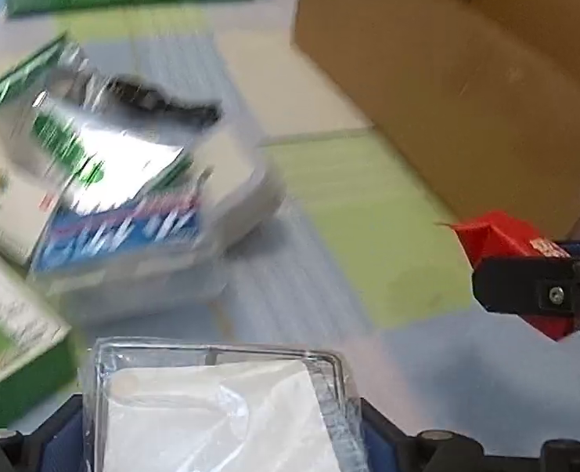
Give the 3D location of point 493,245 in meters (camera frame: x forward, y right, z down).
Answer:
(0.200, 0.073, 0.003)

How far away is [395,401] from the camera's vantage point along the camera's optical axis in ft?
0.88

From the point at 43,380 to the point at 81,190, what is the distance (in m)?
0.12

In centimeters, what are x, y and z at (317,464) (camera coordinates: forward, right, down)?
(12.6, 0.7, 5.2)

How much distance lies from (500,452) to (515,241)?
4.71 inches

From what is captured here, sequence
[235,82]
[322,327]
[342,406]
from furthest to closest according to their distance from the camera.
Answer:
1. [235,82]
2. [322,327]
3. [342,406]

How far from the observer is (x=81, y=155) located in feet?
1.02

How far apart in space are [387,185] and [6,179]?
24.4 centimetres

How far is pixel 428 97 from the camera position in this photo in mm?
372

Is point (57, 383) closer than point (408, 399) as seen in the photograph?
Yes

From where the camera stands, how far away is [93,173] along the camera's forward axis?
1.009 ft

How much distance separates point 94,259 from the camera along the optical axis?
0.23m

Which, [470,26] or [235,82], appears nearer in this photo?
[470,26]

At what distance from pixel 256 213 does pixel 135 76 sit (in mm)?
214

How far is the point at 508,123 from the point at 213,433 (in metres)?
0.26

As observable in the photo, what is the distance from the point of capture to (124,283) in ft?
0.79

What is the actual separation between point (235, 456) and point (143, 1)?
0.53 meters

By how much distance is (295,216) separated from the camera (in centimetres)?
35.8

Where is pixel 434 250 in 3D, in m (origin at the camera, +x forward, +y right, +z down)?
(0.354, 0.090, 0.008)

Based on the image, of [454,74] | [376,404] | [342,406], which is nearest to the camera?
[342,406]

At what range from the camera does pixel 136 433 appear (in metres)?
0.13

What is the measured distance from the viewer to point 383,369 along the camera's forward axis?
281mm
